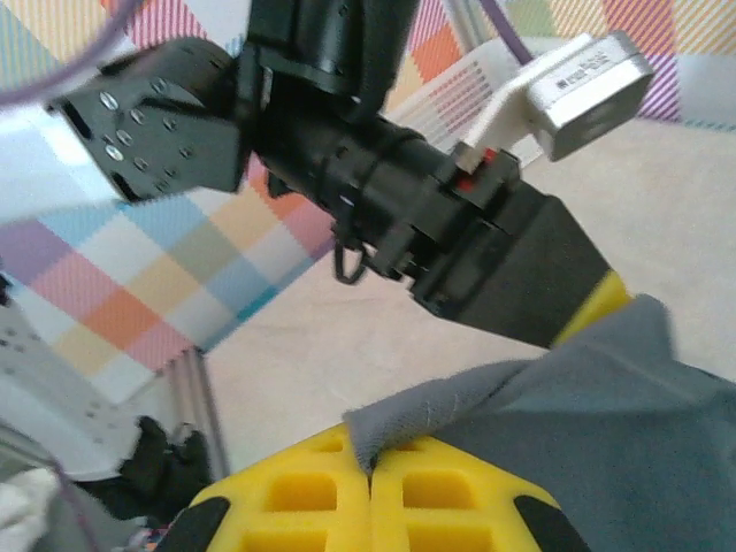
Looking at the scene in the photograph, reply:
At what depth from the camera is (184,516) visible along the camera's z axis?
60 mm

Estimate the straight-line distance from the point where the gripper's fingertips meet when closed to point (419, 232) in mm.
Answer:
95

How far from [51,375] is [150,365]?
42.0 centimetres

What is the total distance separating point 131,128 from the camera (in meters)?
0.195

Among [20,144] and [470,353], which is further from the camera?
[470,353]

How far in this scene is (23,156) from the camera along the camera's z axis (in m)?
0.212

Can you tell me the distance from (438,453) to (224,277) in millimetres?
746

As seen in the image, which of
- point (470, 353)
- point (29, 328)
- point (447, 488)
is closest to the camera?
point (447, 488)

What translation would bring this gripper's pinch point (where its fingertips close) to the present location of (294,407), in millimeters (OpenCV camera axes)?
(-87, 129, 476)

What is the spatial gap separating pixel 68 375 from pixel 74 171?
0.268 metres

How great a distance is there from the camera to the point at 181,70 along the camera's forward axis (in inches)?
7.57

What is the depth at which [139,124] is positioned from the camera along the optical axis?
19.3cm

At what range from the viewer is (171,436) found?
0.626 meters

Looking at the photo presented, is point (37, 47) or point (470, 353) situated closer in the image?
point (470, 353)

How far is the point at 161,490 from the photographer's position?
48.2 centimetres

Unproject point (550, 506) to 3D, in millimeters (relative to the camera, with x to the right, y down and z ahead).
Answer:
(25, 31, 61)

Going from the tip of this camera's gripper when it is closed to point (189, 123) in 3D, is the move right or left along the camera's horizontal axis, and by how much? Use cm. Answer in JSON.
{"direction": "left", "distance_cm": 7.5}

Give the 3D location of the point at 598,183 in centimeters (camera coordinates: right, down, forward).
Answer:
(29.3, -11.7, 55.8)

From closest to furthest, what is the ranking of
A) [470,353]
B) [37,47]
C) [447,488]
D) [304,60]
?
[447,488] → [304,60] → [470,353] → [37,47]

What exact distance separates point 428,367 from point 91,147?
1.290ft

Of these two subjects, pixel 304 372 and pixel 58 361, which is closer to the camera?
pixel 58 361

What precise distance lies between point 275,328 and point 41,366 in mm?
355

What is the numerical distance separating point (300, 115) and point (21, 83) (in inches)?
21.55

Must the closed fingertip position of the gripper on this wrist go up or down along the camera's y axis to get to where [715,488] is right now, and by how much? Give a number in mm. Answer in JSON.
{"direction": "down", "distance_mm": 96}

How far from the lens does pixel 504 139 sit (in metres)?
0.194

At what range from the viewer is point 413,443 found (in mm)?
81

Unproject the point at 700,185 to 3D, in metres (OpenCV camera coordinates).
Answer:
(0.362, -0.098, 0.479)
